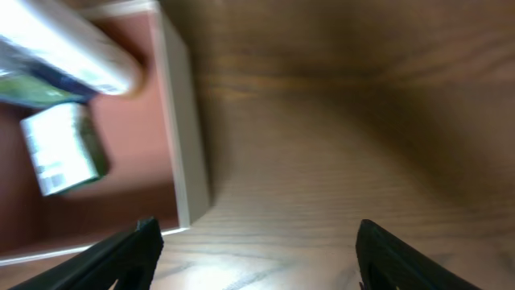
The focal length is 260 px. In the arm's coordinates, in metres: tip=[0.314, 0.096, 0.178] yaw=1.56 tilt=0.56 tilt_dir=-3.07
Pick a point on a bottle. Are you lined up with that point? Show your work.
Bottle: at (43, 28)
Where the gripper would land: (264, 198)
Error right in the picture ~ -0.132 m
Error up in the picture ~ 0.112 m
Picture right, in the arm's axes = (cos(yaw), sin(yaw)) = (cos(1.56), sin(1.56)) = (0.011, 1.000)
Picture up, in the arm's axes = (-sin(yaw), cos(yaw)) = (-1.000, 0.011)
Move = error right * picture right + error up * picture up = -0.132 * (0.011, 1.000) + 0.112 * (-1.000, 0.011) = (-0.113, -0.131) m
New position = tip + move = (0.314, 0.096) + (-0.113, -0.131) = (0.201, -0.035) m
Distance to move = sqrt((-0.113)**2 + (-0.131)**2) = 0.173 m
Lined up (within 0.02 m)? 0.173 >= 0.02, so no
